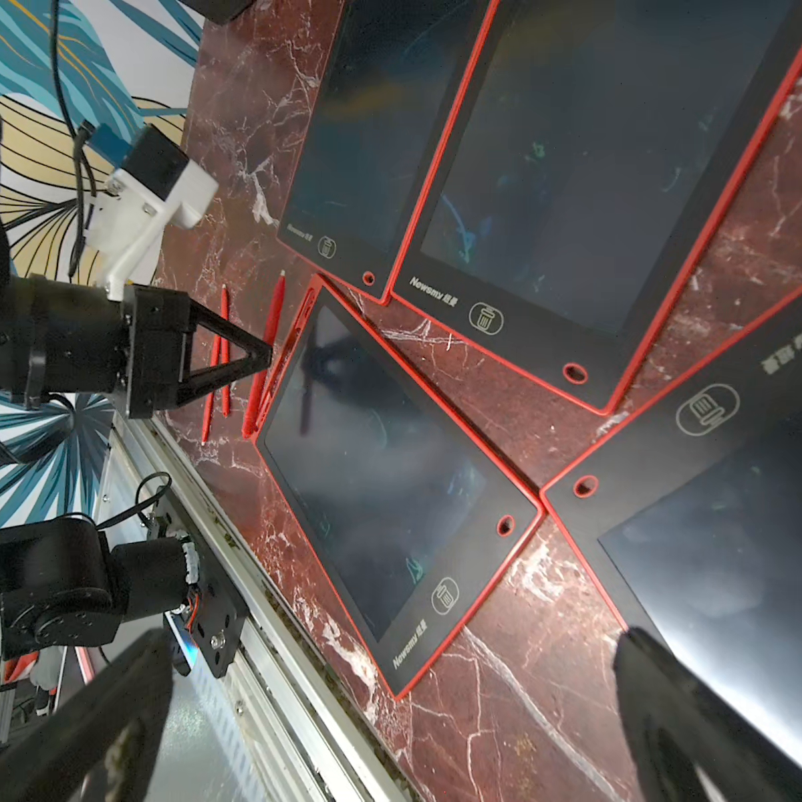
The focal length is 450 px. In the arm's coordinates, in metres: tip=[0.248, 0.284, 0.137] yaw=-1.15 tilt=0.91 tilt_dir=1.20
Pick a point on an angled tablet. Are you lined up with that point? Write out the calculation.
Angled tablet: at (416, 513)
Going straight down, the gripper lands at: (595, 560)
Error right in the picture ≈ -0.096 m
Error up in the picture ≈ 0.010 m
Picture right, in the arm's axes = (cos(yaw), sin(yaw)) = (cos(-1.15), sin(-1.15)) = (0.408, -0.913)
Picture up, in the arm's axes = (-sin(yaw), cos(yaw)) = (0.913, 0.408)
Move = error right × picture right + error up × picture up = -0.096 × (0.408, -0.913) + 0.010 × (0.913, 0.408) = (-0.030, 0.092) m
Goal = tip + move = (0.248, 0.284) + (-0.030, 0.092) = (0.218, 0.376) m
Distance to move = √((-0.030)² + 0.092²) = 0.097 m
Lined up (within 0.02 m)? 0.097 ≥ 0.02, so no
